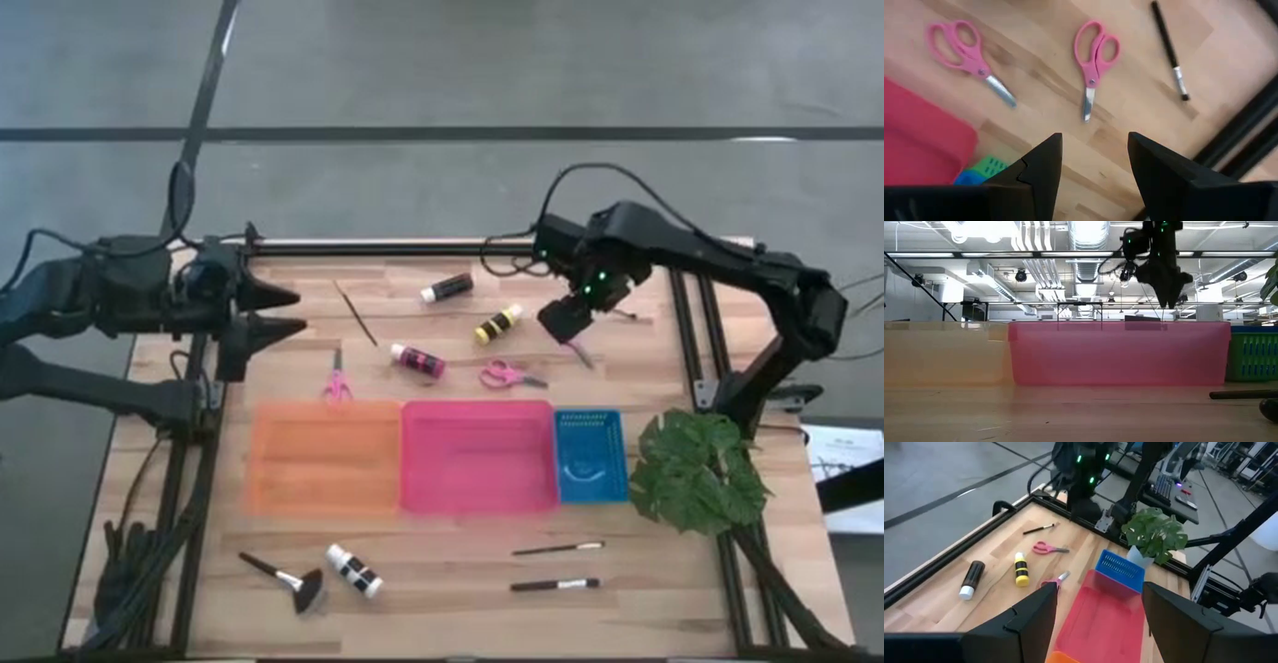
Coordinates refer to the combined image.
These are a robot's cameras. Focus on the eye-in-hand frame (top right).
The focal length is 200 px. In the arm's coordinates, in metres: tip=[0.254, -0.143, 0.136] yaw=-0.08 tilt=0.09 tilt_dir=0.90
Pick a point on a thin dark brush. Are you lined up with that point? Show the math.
Thin dark brush: at (1168, 45)
Going straight down, the gripper lands at: (1082, 89)
Error right in the picture ~ 0.107 m
Error up in the picture ~ 0.055 m
Picture right, in the arm's axes = (cos(yaw), sin(yaw)) = (cos(-0.08), sin(-0.08)) = (0.997, -0.080)
Picture up, in the arm's axes = (-sin(yaw), cos(yaw)) = (0.080, 0.997)
Move = error right * picture right + error up * picture up = 0.107 * (0.997, -0.080) + 0.055 * (0.080, 0.997) = (0.111, 0.046) m
New position = tip + move = (0.254, -0.143) + (0.111, 0.046) = (0.365, -0.097) m
Length of the move = sqrt(0.111**2 + 0.046**2) = 0.120 m
Lined up (within 0.02 m)? 0.120 >= 0.02, so no
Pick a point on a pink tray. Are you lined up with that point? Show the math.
Pink tray: at (921, 141)
Going straight down, the gripper lands at: (1082, 89)
Error right in the picture ~ -0.211 m
Error up in the picture ~ -0.064 m
Picture right, in the arm's axes = (cos(yaw), sin(yaw)) = (cos(-0.08), sin(-0.08)) = (0.997, -0.080)
Picture up, in the arm's axes = (-sin(yaw), cos(yaw)) = (0.080, 0.997)
Move = error right * picture right + error up * picture up = -0.211 * (0.997, -0.080) + (-0.064) * (0.080, 0.997) = (-0.215, -0.047) m
New position = tip + move = (0.254, -0.143) + (-0.215, -0.047) = (0.039, -0.190) m
Length of the move = sqrt((-0.215)**2 + (-0.047)**2) = 0.220 m
Lined up (within 0.02 m)? 0.220 >= 0.02, so no
